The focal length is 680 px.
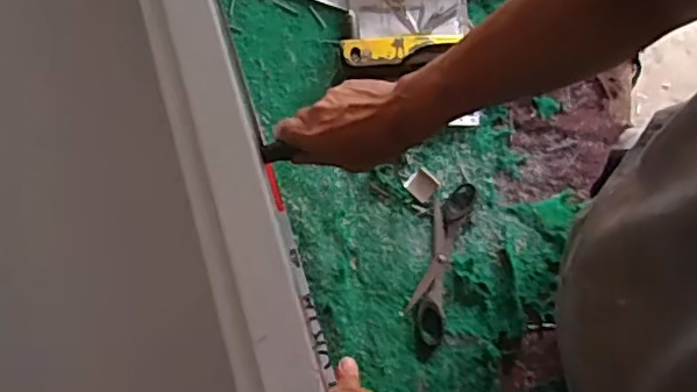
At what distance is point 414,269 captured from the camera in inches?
27.97

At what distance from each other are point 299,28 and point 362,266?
29.3 centimetres

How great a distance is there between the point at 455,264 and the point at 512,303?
6.9 cm

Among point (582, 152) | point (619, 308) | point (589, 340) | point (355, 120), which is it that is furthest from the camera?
point (582, 152)

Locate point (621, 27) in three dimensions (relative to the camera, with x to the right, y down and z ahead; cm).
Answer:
(18.8, -11.6, 46.5)

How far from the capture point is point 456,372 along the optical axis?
67.7 cm

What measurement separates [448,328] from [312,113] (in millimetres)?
259

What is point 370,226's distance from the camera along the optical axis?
2.377 ft

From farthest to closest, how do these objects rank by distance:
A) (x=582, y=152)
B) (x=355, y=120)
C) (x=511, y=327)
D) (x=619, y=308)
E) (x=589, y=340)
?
(x=582, y=152), (x=511, y=327), (x=355, y=120), (x=589, y=340), (x=619, y=308)

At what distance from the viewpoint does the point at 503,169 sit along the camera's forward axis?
74.2 centimetres

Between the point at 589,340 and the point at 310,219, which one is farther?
the point at 310,219

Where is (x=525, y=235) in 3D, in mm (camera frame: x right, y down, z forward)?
(187, 42, 717)

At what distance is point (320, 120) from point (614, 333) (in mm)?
308

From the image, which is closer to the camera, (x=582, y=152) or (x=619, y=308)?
(x=619, y=308)

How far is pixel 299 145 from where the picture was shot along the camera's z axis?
2.063ft

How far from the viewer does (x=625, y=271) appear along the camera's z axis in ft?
1.247

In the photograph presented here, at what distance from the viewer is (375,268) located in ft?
2.340

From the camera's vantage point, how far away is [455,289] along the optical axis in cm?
69.8

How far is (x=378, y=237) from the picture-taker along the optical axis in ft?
2.372

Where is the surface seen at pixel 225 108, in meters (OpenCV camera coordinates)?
(-0.115, -0.082, 0.639)

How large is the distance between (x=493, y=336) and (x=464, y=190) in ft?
0.516

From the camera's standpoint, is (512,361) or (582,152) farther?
(582,152)

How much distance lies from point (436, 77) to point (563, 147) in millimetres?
279
